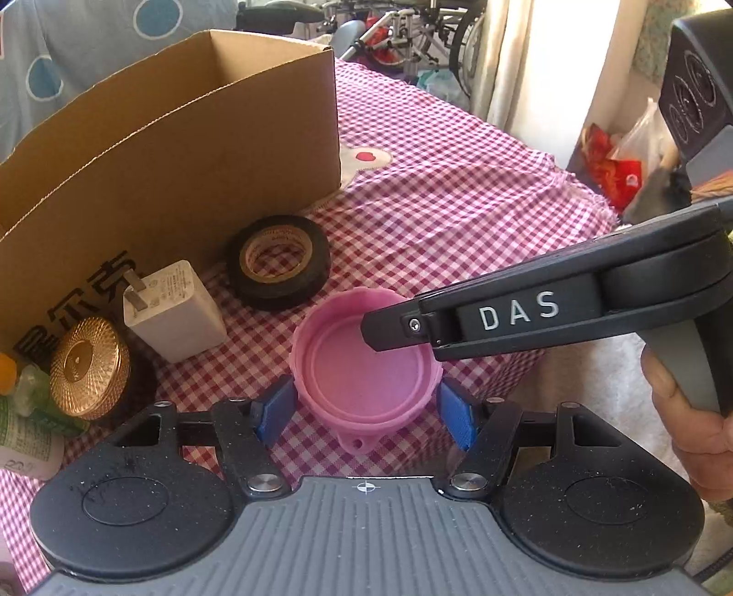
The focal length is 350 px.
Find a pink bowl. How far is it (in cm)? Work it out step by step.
Location: (367, 367)
Opposite edges: (319, 303), (406, 425)
Apparent size = sqrt((406 - 319)^2 + (425 - 303)^2) = 150 px
Physical size: about 6.2 cm
Depth = focal length * physical size / apparent size = 350 * 6.2 / 150 = 14.5 cm
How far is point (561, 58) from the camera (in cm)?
68.6
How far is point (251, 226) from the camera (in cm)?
20.3
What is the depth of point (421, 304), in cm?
11.8
